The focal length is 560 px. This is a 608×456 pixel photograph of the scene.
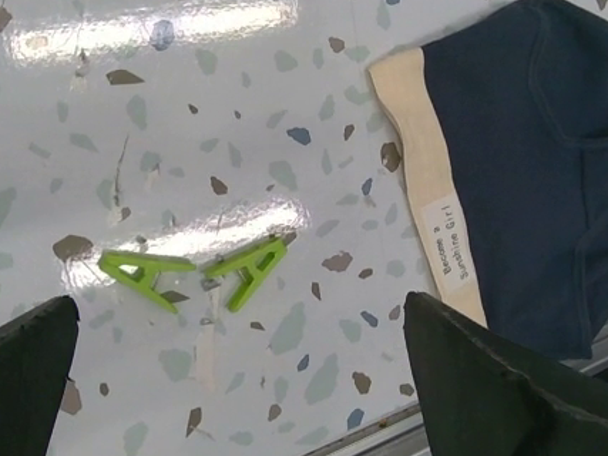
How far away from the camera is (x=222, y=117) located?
299 mm

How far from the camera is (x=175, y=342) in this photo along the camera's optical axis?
0.309 metres

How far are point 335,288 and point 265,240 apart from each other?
5.9 centimetres

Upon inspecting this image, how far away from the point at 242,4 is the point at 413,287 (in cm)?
21.1

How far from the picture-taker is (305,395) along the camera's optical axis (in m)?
0.354

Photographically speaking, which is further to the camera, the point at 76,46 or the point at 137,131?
the point at 137,131

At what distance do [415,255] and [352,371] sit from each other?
0.283 ft

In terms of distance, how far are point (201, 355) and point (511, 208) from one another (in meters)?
0.239

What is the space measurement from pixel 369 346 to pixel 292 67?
185mm

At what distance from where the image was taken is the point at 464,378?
0.354 feet

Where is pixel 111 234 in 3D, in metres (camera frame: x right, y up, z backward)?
(-0.100, -0.003, -0.283)

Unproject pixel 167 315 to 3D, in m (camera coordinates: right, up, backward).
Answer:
(-0.076, -0.048, -0.305)

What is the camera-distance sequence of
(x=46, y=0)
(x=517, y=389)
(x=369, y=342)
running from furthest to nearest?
(x=369, y=342) → (x=46, y=0) → (x=517, y=389)

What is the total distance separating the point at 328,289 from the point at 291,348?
1.67 inches

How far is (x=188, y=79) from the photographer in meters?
0.288

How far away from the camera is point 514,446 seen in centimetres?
8.9

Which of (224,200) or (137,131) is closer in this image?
(137,131)

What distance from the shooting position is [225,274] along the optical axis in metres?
0.316

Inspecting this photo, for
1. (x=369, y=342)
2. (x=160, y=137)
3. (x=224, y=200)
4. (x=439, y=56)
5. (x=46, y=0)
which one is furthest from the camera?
(x=369, y=342)

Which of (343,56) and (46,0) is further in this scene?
(343,56)

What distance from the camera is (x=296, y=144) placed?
32.2 centimetres

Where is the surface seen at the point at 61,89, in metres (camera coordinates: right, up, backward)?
(-0.118, 0.067, -0.260)

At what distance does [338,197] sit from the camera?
0.340 meters
